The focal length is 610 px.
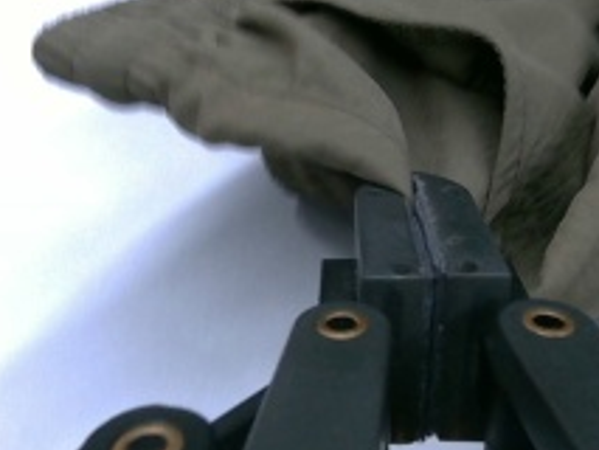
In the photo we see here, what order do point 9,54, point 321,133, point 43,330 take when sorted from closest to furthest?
point 321,133 → point 43,330 → point 9,54

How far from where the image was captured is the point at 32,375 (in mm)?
217

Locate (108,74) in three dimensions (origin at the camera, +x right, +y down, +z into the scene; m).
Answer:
(-0.042, -0.034, 0.139)

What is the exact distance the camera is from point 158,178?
26.7 cm

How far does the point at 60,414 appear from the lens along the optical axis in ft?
0.69

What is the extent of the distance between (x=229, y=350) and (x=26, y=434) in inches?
2.67

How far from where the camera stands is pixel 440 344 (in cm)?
8.2

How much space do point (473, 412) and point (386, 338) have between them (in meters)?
0.02

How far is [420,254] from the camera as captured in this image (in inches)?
3.35

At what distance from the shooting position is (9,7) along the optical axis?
1.044ft

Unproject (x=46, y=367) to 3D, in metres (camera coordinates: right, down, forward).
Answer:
(-0.085, 0.048, 0.218)

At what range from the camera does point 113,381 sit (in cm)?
21.8

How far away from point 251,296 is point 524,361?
7.14 inches

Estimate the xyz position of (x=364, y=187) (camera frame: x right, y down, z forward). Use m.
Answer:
(0.013, -0.007, 0.118)

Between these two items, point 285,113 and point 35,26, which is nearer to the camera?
point 285,113

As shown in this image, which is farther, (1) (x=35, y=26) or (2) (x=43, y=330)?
(1) (x=35, y=26)

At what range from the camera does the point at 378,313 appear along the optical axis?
7.4cm

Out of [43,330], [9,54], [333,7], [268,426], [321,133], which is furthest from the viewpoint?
[9,54]

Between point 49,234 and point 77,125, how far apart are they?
0.190 feet

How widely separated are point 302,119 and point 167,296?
131 mm

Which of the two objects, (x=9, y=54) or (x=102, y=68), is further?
(x=9, y=54)

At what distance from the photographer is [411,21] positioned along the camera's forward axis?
141 mm

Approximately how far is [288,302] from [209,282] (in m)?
0.03
